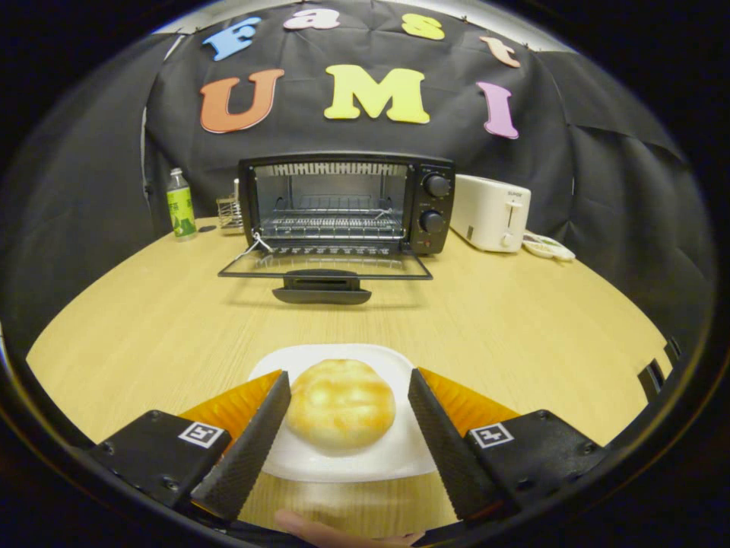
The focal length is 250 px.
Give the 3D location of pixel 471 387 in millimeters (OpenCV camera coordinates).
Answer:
(99, 118, 184)

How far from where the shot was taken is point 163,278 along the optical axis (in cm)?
31.8

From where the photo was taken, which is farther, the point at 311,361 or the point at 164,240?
the point at 164,240

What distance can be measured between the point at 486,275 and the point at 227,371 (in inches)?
16.03

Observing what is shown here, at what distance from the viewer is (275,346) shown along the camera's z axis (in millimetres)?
221

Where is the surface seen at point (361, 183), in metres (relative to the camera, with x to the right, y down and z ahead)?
(-0.006, -0.249, 0.548)

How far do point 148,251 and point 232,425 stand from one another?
1.989 ft

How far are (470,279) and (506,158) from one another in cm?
71.4

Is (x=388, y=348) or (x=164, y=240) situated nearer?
(x=388, y=348)

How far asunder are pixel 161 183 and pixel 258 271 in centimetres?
76.2

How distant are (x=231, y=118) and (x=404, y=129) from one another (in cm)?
58.8

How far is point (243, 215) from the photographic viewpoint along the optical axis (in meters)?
0.347

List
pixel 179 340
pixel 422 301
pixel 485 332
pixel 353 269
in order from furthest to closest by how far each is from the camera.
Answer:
1. pixel 353 269
2. pixel 422 301
3. pixel 485 332
4. pixel 179 340

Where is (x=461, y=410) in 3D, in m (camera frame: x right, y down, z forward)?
(0.046, 0.072, 0.090)

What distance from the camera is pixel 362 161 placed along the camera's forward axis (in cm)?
32.5

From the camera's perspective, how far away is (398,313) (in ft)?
0.929

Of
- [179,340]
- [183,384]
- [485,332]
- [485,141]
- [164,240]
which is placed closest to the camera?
[183,384]

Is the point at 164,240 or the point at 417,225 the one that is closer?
the point at 417,225

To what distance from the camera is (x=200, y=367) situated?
0.582 feet

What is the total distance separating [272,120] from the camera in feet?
1.961

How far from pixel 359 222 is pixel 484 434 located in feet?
1.536

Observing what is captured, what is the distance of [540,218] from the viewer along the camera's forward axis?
2.670ft

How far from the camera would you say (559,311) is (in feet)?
0.959
